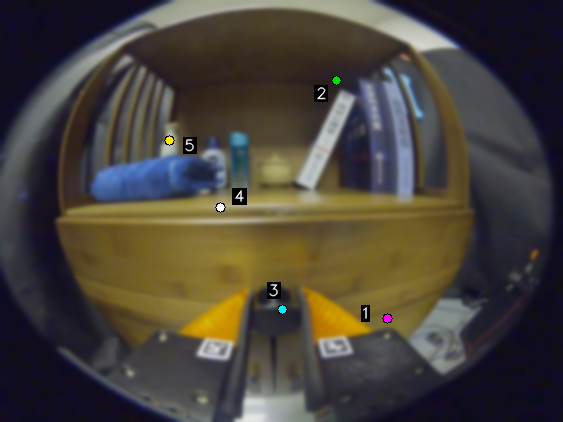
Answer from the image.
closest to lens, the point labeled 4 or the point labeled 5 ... point labeled 4
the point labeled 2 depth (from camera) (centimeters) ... 41.2
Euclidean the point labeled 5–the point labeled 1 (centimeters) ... 53.5
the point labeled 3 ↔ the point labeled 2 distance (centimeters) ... 61.0
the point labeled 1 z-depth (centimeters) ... 16.5
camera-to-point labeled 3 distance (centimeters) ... 10.5
